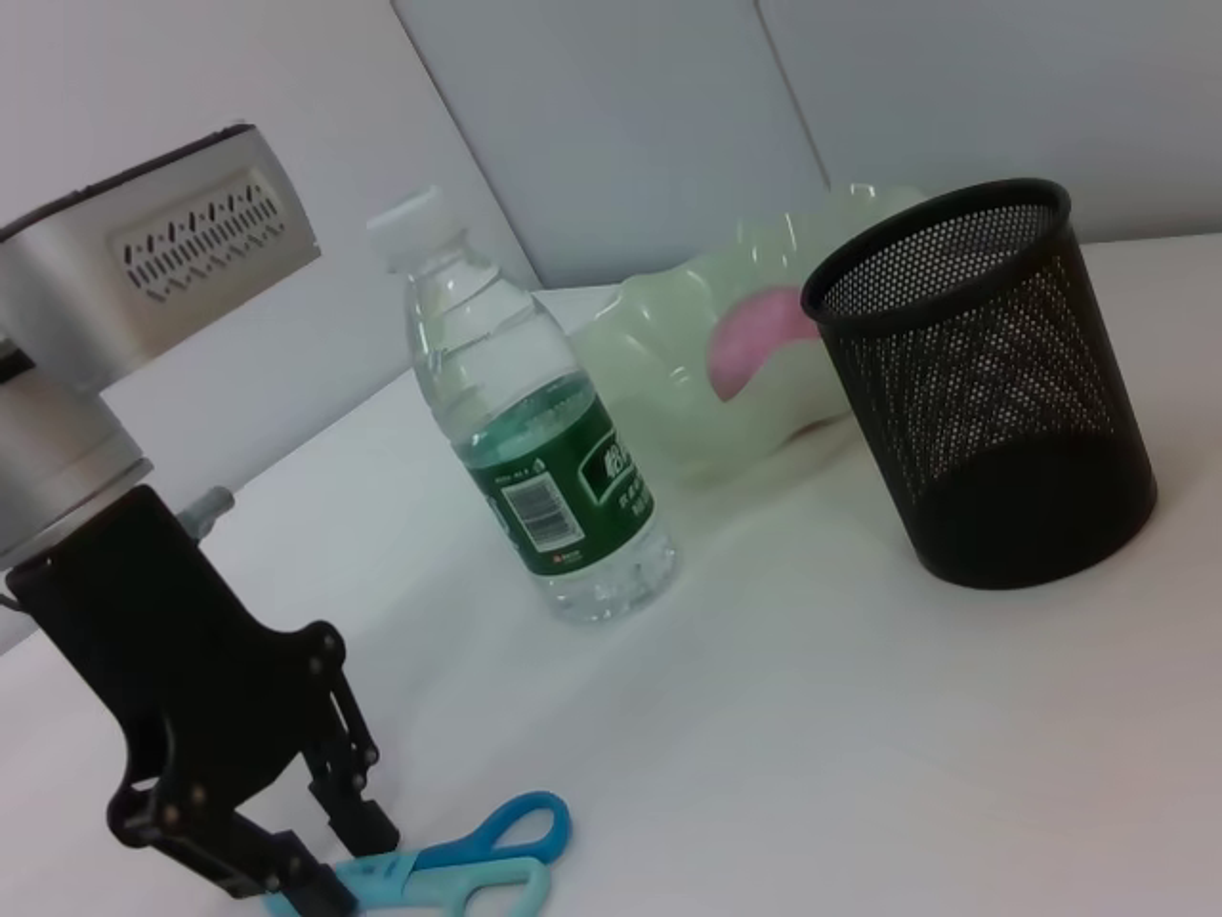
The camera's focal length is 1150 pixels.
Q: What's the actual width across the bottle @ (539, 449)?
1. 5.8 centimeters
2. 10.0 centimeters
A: 1
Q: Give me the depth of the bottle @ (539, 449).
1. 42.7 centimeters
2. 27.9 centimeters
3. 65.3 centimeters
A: 1
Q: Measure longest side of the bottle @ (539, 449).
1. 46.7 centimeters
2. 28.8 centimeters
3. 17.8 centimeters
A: 3
